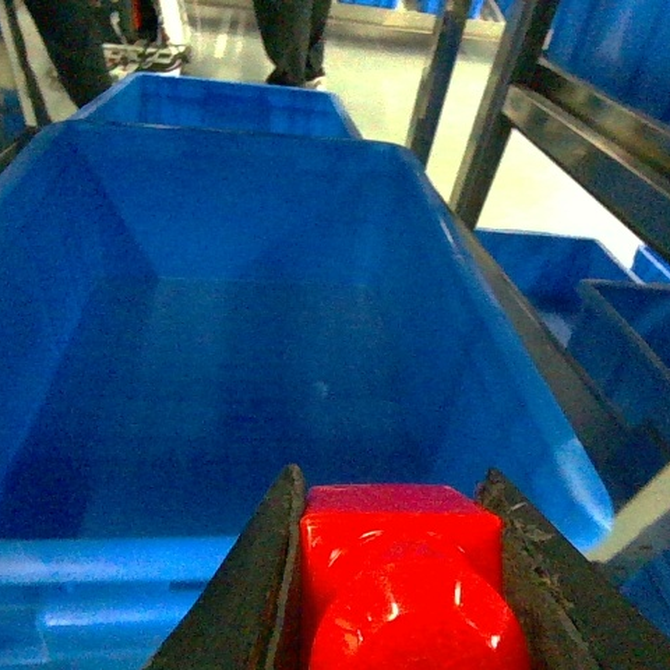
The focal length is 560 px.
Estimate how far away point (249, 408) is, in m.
0.487
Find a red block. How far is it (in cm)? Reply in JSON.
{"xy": [402, 579], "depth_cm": 7.0}
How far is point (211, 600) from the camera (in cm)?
6.7
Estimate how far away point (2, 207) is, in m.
0.376
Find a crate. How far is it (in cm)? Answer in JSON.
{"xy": [141, 98], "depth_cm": 88.3}
